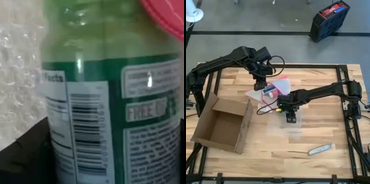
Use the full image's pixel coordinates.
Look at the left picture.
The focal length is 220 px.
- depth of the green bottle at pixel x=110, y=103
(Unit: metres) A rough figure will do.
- 0.06 metres
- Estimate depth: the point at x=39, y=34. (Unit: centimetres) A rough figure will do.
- 11 centimetres
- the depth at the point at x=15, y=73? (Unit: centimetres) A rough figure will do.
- 11 centimetres
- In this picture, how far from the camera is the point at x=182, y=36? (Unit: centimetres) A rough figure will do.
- 7 centimetres
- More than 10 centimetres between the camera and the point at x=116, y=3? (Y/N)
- N
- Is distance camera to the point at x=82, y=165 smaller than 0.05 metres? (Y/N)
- N
